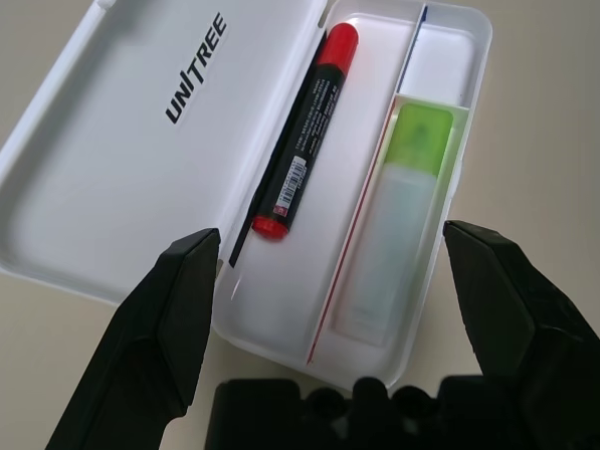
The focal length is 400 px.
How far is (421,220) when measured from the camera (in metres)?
0.18

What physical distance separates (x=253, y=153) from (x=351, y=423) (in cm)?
14.8

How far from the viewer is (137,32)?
0.14m

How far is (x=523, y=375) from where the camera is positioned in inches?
3.14

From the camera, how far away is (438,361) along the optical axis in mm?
163

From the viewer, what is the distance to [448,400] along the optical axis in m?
0.06

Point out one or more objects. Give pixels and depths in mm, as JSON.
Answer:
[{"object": "pale highlighter", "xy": [399, 213], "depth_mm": 178}, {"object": "red marker", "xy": [302, 148], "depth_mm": 187}]

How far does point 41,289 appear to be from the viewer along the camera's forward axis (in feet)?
0.65

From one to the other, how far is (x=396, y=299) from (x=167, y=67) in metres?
0.13

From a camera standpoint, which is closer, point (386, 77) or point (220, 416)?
point (220, 416)

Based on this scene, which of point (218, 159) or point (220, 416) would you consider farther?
point (218, 159)

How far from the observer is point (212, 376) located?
174 millimetres

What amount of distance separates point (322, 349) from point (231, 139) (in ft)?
0.33

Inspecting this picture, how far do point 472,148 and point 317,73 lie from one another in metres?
0.09

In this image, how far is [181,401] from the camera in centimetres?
8.8

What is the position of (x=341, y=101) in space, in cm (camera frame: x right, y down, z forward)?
(2.2, -6.4, 20.7)

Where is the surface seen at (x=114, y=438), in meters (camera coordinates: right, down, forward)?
(-0.032, 0.037, 0.068)

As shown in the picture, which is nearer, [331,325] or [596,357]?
[596,357]
